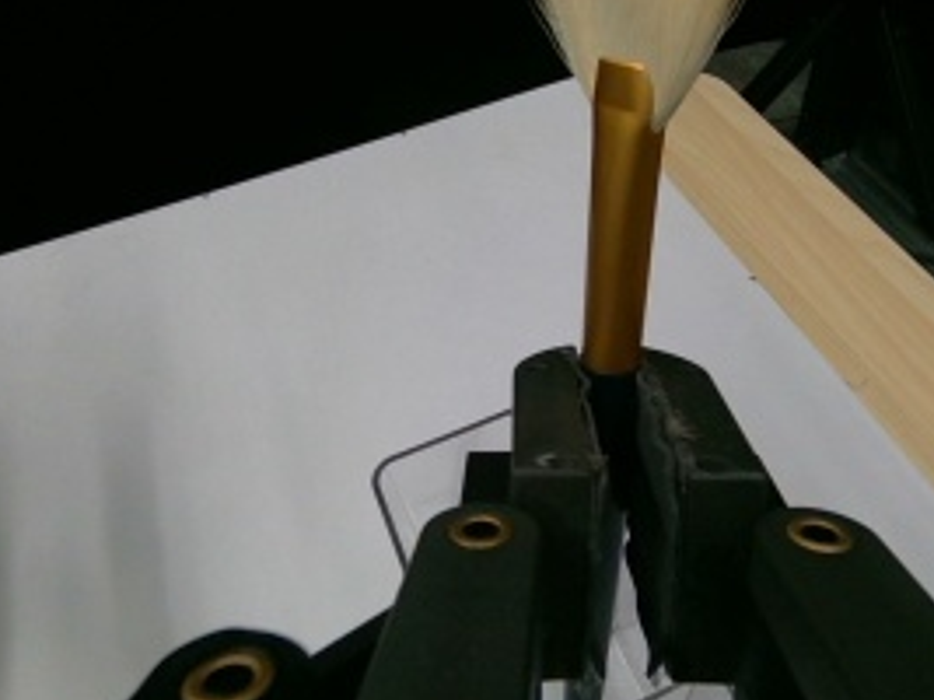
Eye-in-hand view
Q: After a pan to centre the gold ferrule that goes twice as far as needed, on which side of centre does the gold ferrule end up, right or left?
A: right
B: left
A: B
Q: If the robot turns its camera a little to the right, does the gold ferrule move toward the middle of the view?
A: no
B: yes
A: B
